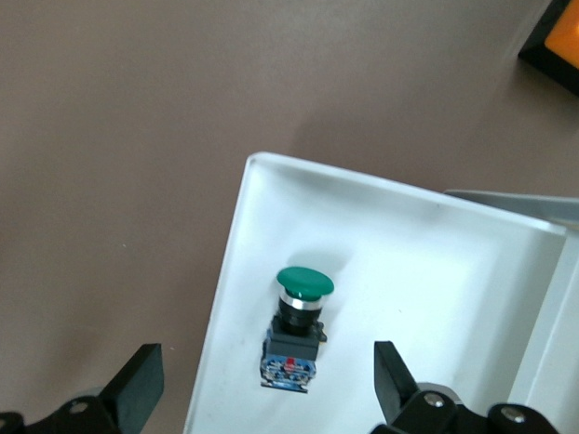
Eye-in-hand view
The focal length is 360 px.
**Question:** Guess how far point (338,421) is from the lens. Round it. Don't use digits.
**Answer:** twenty-eight centimetres

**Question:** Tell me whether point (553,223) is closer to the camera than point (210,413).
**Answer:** yes

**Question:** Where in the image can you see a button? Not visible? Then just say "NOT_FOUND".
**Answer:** (297,328)

